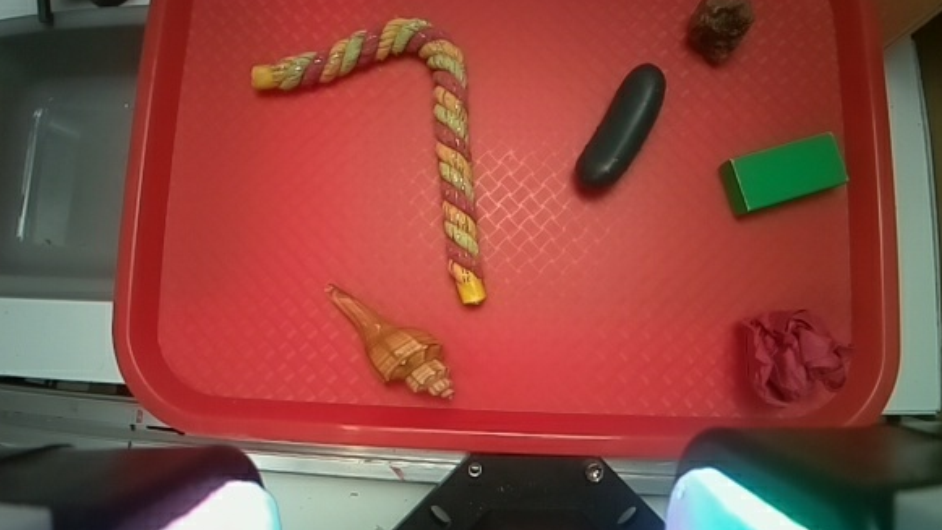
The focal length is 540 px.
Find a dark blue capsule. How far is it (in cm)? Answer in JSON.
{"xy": [621, 125], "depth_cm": 28.3}
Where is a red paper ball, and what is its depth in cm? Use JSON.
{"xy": [793, 355], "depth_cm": 25.4}
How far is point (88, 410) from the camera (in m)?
0.308
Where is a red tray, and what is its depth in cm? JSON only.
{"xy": [498, 393], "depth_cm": 28.7}
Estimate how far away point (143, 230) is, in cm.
29.3
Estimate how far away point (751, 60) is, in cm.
29.9
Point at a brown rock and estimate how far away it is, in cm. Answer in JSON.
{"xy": [722, 25], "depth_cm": 27.4}
